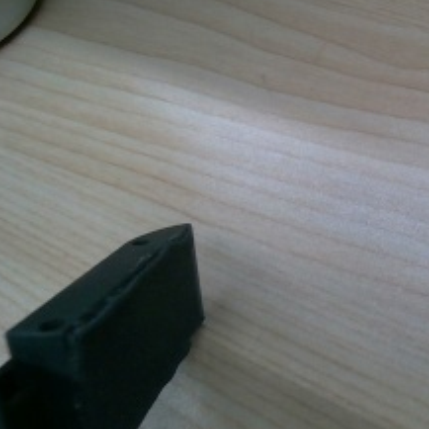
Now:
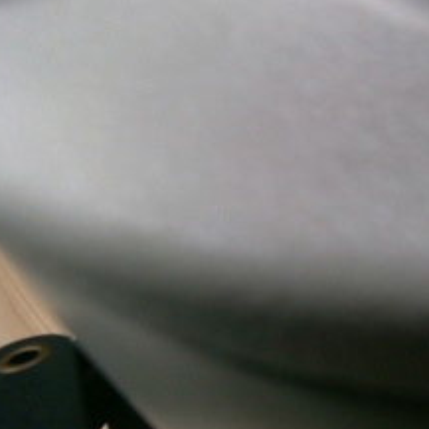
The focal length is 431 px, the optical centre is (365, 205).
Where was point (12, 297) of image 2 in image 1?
out of view
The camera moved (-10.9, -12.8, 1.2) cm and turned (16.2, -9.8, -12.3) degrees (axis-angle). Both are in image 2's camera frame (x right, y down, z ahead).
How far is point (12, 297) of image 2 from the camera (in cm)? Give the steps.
Match in image 1: out of view, so can't triangulate
Depth ~ 20.9 cm
